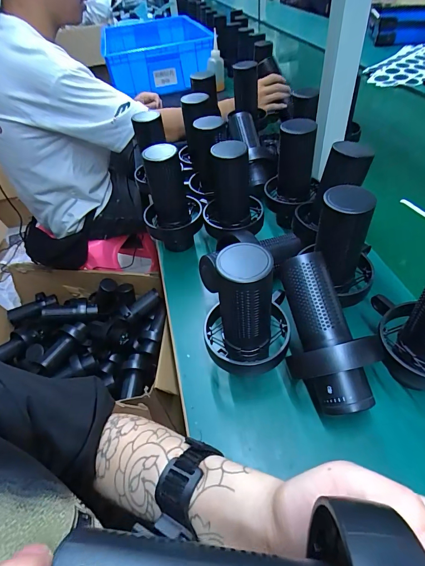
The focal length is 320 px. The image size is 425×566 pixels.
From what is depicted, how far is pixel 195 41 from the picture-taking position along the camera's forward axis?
119.4cm

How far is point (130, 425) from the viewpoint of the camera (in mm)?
308

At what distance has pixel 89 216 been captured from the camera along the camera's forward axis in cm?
101.6

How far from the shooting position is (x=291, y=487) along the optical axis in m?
0.180

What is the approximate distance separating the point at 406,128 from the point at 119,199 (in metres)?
0.796

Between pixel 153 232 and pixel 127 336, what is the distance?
0.513m

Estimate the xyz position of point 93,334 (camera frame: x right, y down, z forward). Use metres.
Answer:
(-0.360, 0.155, 0.977)

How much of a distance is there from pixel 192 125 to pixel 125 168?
2.330ft

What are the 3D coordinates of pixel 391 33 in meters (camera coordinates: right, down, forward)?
(0.807, -1.129, 1.463)

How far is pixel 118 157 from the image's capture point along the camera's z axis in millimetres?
1120

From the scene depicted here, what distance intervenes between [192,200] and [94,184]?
504mm

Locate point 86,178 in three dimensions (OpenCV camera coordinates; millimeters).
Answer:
(-361, -300, 928)

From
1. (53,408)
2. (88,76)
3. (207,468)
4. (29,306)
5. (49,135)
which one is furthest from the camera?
(29,306)

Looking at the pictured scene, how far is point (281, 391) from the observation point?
38.8 centimetres

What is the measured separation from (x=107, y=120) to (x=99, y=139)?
0.066 metres

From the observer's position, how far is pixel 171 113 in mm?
821

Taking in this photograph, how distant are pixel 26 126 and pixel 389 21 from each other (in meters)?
1.642

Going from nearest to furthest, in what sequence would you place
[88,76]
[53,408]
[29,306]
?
[53,408]
[88,76]
[29,306]

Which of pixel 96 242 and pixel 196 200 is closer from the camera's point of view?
pixel 196 200

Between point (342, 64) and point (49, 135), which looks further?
point (49, 135)

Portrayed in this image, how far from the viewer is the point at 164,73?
1142mm

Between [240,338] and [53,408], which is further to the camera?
[240,338]

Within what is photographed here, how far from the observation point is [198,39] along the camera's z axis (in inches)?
47.15
